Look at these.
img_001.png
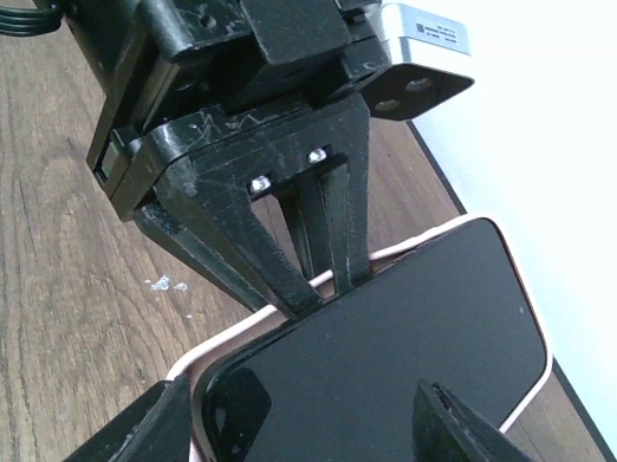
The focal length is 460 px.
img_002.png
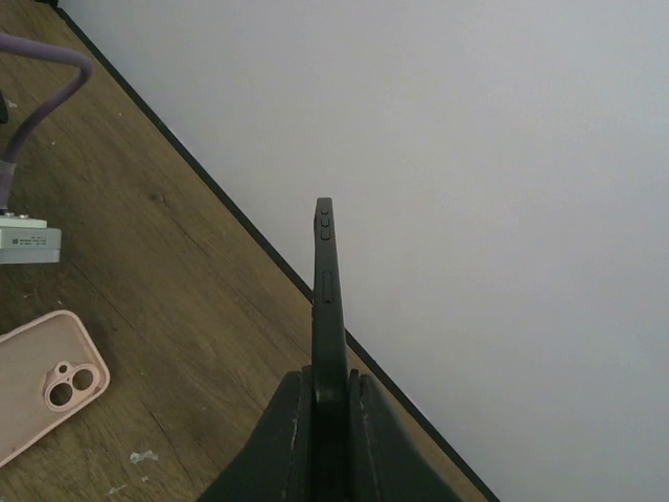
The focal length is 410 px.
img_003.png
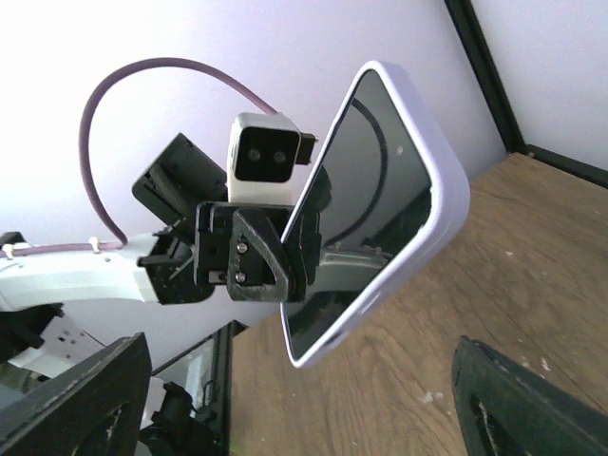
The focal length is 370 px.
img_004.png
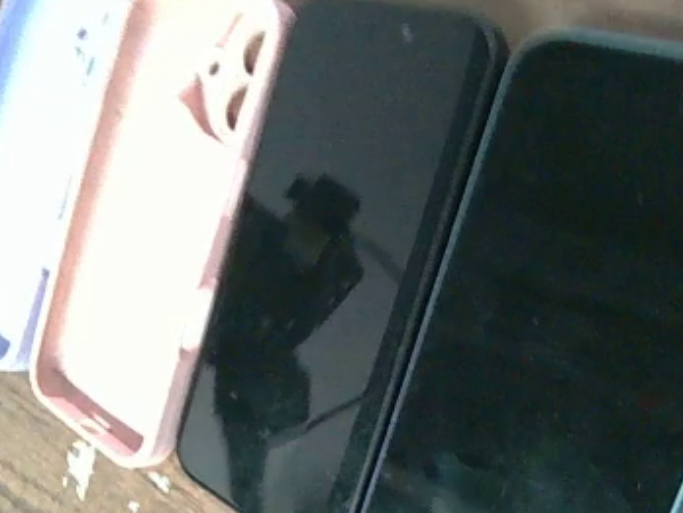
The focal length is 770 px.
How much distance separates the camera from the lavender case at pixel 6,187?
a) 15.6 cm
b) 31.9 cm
b
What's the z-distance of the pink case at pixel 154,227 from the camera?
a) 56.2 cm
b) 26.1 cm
b
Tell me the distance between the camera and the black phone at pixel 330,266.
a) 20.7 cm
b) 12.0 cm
a
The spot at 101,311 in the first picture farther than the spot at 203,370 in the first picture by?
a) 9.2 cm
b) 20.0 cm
b
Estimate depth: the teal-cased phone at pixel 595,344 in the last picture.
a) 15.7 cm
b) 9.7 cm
a
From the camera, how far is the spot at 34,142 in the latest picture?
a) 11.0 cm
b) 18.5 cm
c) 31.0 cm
c
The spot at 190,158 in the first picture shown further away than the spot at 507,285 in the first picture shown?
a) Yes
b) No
b
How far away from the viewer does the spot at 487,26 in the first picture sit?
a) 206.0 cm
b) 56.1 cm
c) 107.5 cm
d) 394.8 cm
b
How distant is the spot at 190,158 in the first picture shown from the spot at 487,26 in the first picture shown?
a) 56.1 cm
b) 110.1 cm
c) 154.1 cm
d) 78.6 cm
a
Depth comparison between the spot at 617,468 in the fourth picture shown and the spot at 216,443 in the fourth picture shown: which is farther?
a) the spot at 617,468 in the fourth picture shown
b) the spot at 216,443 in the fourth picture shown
b
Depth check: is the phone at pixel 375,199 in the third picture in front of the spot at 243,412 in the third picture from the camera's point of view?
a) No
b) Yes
b
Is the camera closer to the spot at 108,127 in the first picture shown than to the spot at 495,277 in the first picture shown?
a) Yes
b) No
a
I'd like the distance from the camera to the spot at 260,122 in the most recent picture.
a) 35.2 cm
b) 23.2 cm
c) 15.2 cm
b
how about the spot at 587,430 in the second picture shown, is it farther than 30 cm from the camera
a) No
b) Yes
b
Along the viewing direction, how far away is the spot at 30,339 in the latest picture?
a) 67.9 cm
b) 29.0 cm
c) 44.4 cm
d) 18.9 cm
b
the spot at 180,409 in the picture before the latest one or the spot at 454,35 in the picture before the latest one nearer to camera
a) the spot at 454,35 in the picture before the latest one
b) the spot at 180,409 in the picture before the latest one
b
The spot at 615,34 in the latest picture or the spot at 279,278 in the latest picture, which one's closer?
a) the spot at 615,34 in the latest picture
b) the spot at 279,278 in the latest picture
a
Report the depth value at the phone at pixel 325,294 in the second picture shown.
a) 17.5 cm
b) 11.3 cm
b
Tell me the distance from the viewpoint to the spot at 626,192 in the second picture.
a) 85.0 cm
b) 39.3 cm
b
